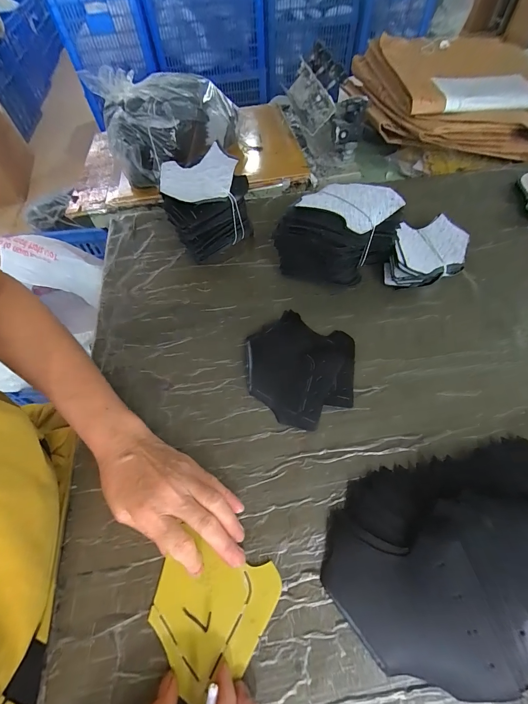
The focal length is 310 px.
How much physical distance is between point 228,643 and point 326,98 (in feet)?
2.643

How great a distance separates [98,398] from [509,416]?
44.1 centimetres

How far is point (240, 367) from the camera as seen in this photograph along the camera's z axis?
0.382 m

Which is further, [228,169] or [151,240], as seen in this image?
[151,240]

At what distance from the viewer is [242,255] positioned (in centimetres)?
48.1

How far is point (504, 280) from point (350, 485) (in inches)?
14.70

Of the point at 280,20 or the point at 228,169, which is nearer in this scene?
the point at 228,169

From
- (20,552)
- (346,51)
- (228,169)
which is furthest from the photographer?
(346,51)

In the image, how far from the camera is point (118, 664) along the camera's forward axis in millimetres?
242

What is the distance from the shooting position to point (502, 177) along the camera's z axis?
0.552m

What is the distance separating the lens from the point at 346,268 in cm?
41.0

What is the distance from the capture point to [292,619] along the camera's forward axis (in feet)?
0.846

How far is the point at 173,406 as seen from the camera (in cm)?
35.5

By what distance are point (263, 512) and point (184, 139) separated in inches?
22.74

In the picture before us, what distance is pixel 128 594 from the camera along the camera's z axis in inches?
10.44

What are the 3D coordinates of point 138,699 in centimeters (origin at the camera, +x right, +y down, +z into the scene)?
(-9.6, 26.4, 23.2)

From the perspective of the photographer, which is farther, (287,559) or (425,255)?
(425,255)

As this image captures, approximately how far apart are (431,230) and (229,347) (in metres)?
0.347

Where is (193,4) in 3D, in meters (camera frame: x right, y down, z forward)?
(-0.380, -1.869, 1.645)

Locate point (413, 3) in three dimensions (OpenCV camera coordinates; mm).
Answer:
(899, -2094, 1838)

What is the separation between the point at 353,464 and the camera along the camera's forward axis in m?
0.322

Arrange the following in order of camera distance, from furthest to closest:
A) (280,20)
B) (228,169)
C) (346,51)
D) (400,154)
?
1. (346,51)
2. (280,20)
3. (400,154)
4. (228,169)

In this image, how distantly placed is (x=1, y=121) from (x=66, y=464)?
7.820 feet
